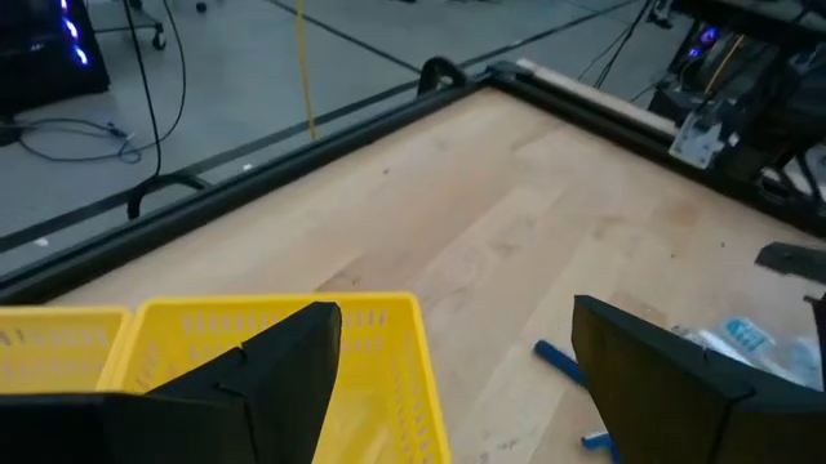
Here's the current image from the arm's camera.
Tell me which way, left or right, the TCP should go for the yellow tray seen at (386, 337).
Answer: Left
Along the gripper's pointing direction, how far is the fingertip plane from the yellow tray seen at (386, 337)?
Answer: ~134 millimeters
